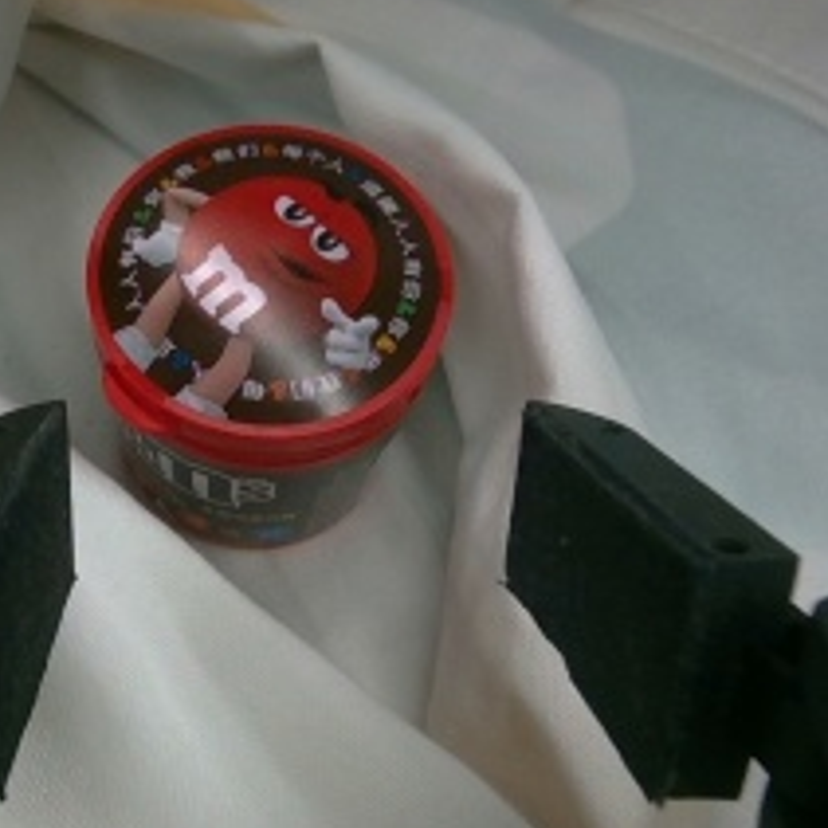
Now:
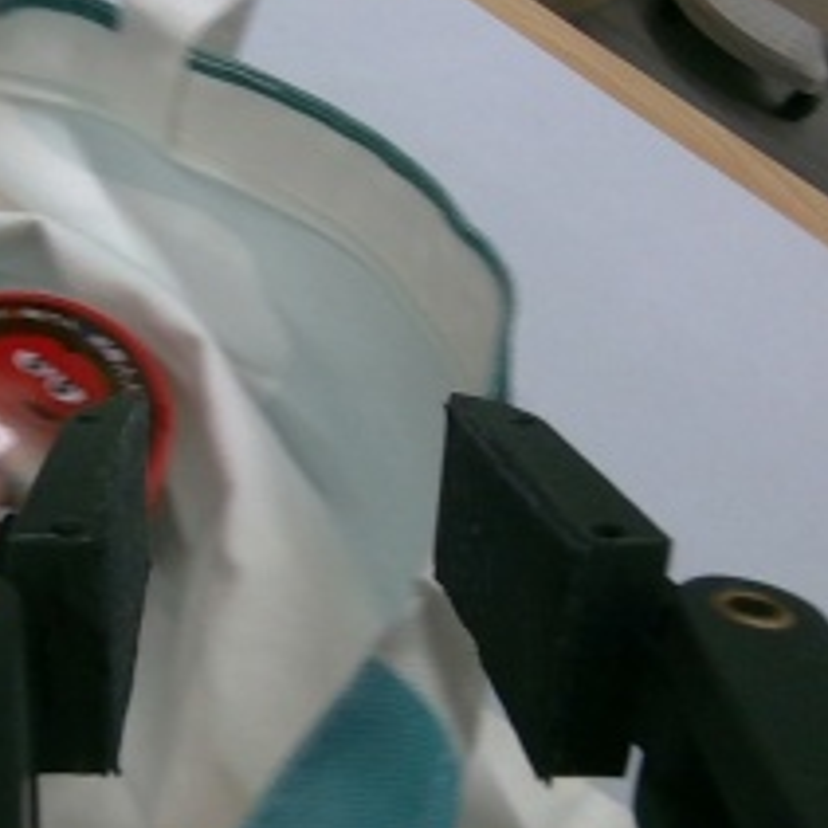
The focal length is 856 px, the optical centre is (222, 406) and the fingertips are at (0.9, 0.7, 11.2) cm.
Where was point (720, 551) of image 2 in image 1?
out of view
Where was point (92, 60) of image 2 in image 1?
out of view
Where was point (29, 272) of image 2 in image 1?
[298, 102]
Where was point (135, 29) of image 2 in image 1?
out of view
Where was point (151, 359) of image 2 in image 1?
[431, 214]
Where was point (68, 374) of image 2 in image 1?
[332, 227]
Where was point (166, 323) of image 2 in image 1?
[470, 175]
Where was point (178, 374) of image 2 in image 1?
[464, 236]
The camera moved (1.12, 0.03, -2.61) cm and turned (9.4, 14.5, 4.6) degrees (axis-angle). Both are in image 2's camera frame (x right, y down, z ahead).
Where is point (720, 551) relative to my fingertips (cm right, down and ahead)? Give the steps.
Match in image 1: out of view, so can't triangulate
Depth ≈ 27.8 cm
Right of the camera = (x - centre x) · depth / focal length = (720 - 222) · 27.8 / 856 = 16.2 cm
Down from the camera = (y - centre y) · depth / focal length = (551 - 406) · 27.8 / 856 = 4.7 cm
Offset = (right, down, depth) - fingertips = (16.2, 4.7, 27.8) - (0.9, 0.7, 11.2) = (15.3, 4.0, 16.6) cm
Would closing now pinch that exact spot? no
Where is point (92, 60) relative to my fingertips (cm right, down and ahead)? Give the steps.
Match in image 1: out of view, so can't triangulate
Depth ≈ 21.6 cm
Right of the camera = (x - centre x) · depth / focal length = (92 - 222) · 21.6 / 856 = -3.3 cm
Down from the camera = (y - centre y) · depth / focal length = (60 - 406) · 21.6 / 856 = -8.7 cm
Offset = (right, down, depth) - fingertips = (-3.3, -8.7, 21.6) - (0.9, 0.7, 11.2) = (-4.2, -9.4, 10.4) cm
Would closing now pinch that exact spot? no
